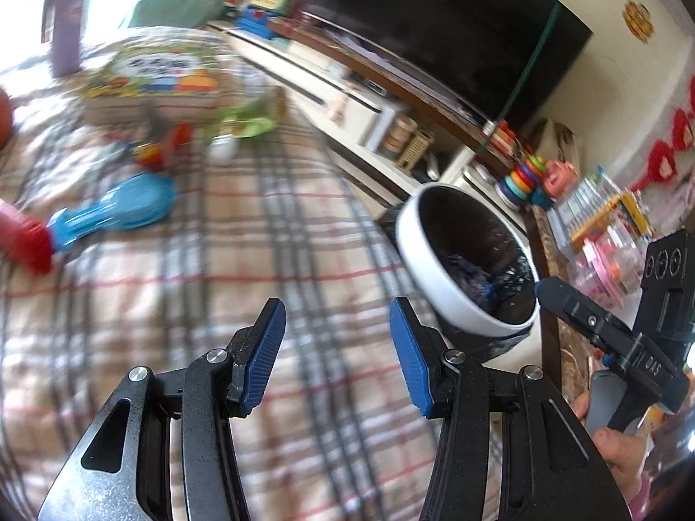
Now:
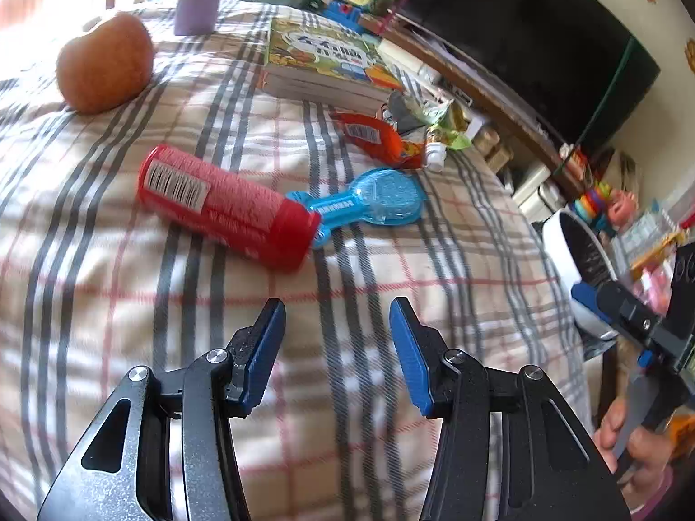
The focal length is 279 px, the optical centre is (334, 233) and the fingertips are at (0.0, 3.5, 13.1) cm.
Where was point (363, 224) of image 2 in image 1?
[106, 230]
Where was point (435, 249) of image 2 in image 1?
[171, 247]
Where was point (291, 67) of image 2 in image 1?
[99, 98]
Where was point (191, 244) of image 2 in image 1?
[1, 256]
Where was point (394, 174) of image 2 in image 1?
[141, 179]
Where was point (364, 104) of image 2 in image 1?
[181, 114]
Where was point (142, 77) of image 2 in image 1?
[1, 134]
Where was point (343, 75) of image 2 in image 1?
[145, 92]
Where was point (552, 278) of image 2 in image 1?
[383, 268]
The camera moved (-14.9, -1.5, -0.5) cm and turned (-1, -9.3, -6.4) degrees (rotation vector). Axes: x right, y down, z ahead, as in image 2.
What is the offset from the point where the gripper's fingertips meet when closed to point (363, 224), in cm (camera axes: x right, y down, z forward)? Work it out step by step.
Same point in image 1: (106, 230)
Lens distortion: too large to triangulate
Depth by eye ≈ 17.2 cm
Right of the camera = (x - centre x) · depth / focal length = (363 - 334) · 17.2 / 279 = 1.8 cm
Down from the camera = (y - centre y) · depth / focal length = (224 - 233) · 17.2 / 279 = -0.6 cm
Offset = (right, down, depth) - fingertips = (1.8, -0.6, 17.2) - (0.0, 3.5, 13.1) = (1.8, -4.1, 4.1) cm
Would closing now pinch that exact spot? no
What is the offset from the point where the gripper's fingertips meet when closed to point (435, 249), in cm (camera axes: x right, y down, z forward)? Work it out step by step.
Same point in image 1: (171, 247)
Lens distortion: too large to triangulate
Depth by eye ≈ 18.1 cm
Right of the camera ≈ 6.8 cm
Down from the camera ≈ 1.1 cm
Offset = (right, down, depth) - fingertips = (6.8, 1.1, 18.1) - (0.0, 3.5, 13.1) = (6.8, -2.4, 5.0) cm
Would closing now pinch that exact spot? no
